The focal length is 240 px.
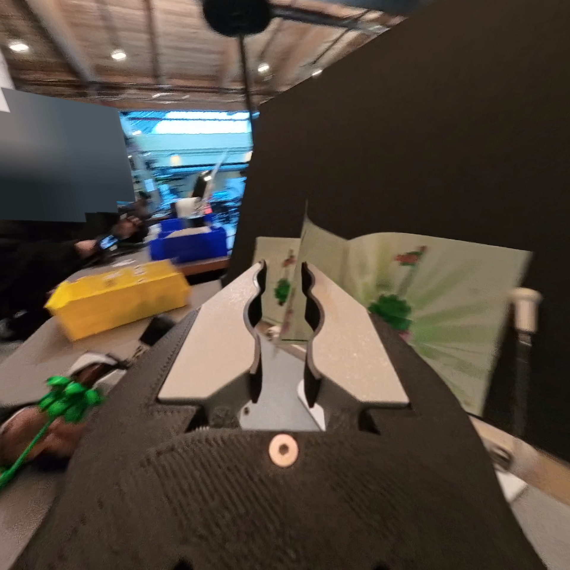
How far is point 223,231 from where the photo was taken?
0.942 metres

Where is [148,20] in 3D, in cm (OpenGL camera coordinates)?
(-198.3, 384.6, -348.3)

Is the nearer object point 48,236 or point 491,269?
point 491,269

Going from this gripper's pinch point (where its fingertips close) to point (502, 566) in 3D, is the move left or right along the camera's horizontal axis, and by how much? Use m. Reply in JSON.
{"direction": "right", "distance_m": 0.033}

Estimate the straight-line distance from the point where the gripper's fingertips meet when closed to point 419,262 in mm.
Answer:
99

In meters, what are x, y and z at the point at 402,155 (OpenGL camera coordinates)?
(0.093, 0.103, -0.189)

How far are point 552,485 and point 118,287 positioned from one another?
73.4cm

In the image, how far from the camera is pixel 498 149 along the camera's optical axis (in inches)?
5.82

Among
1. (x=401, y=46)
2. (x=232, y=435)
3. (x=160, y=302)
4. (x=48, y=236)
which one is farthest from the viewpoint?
(x=48, y=236)

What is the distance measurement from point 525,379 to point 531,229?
0.084m

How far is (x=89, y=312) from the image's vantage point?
56.4 cm

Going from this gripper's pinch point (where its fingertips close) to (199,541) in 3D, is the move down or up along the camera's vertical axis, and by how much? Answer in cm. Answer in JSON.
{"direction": "down", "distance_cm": 5.6}

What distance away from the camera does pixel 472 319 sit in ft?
0.490

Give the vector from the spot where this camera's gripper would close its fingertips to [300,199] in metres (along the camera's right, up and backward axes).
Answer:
(0.018, 0.081, -0.115)

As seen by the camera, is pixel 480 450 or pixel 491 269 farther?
pixel 491 269

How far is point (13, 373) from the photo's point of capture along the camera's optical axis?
1.562 feet

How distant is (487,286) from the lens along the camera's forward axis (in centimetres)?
14.7

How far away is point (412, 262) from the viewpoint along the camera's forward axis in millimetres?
176

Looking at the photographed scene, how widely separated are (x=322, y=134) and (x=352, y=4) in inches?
119.69

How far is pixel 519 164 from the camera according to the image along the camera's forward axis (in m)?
0.141

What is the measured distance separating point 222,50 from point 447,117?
5.948 m

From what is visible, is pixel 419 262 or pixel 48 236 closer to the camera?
pixel 419 262

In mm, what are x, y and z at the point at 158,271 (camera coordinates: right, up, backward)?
(-335, 36, -635)

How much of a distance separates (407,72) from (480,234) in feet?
0.475

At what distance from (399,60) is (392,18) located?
554.0 cm

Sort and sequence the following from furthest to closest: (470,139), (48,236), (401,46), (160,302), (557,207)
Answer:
(48,236), (160,302), (401,46), (470,139), (557,207)

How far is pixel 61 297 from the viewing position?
0.610m
